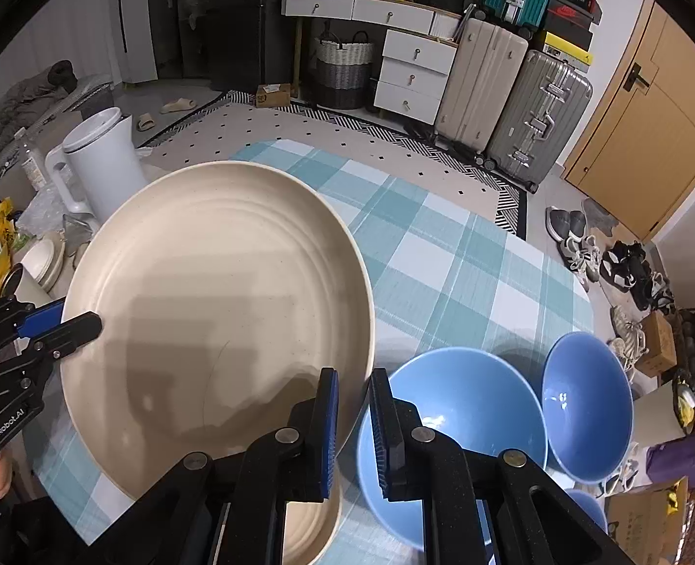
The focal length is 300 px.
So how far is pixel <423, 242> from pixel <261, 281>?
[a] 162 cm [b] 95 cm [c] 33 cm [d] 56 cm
c
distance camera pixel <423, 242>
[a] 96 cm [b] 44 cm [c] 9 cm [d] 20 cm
b
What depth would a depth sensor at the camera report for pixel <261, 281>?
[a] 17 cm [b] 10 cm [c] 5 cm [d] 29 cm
a
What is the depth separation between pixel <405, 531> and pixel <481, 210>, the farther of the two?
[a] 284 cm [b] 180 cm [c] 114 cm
c
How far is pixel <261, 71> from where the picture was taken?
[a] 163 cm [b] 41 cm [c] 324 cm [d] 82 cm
a
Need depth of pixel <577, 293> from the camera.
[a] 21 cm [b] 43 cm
b
